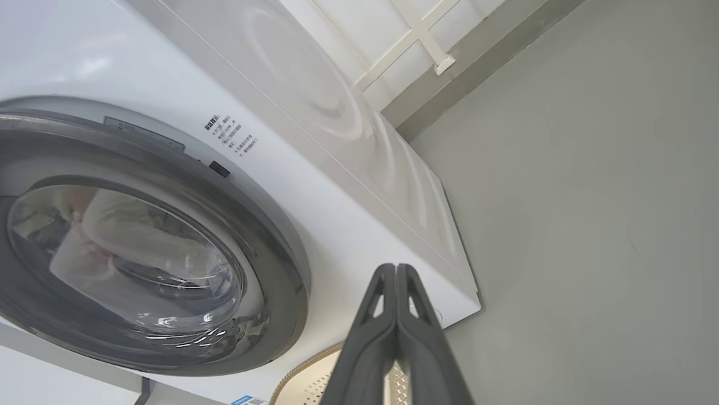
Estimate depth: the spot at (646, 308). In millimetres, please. 359
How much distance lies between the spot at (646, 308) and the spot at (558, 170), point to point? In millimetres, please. 299
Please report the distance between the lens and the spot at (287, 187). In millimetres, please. 378
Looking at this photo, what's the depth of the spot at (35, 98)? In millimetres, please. 318
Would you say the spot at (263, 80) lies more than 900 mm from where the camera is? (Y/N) N
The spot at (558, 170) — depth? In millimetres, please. 591
